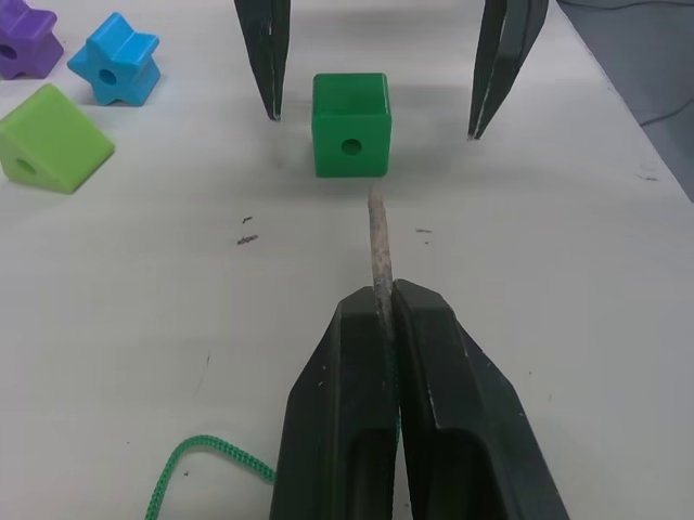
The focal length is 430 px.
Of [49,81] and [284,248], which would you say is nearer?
[284,248]

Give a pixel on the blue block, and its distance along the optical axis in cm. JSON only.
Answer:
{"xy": [114, 70], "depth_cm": 19.0}

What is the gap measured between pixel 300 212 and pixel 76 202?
0.089 meters

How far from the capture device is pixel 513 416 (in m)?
0.062

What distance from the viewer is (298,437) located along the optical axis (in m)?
0.061

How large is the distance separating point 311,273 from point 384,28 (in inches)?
7.03

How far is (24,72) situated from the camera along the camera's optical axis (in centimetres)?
22.0

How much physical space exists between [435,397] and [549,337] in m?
0.080

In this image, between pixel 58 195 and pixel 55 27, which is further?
pixel 55 27

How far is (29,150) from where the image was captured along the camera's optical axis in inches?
6.18

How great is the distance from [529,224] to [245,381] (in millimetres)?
111

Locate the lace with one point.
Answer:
(378, 247)

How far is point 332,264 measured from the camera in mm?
144

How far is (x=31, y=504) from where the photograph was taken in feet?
0.340

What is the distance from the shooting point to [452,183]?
167 mm

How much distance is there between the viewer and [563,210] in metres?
0.157

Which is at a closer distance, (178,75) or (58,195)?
(58,195)

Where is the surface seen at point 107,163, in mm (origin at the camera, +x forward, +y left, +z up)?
(179, 100, 41)

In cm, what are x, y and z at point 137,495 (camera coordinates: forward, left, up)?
(10.3, 5.1, -5.8)
